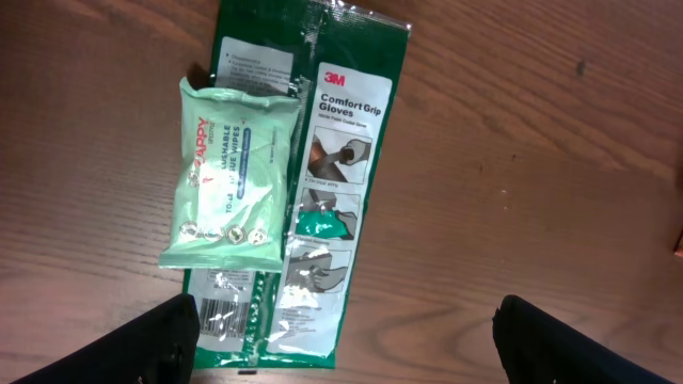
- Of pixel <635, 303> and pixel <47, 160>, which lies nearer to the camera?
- Pixel <47, 160>
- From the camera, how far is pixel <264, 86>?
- 24.5 cm
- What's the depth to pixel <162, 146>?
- 24.7 cm
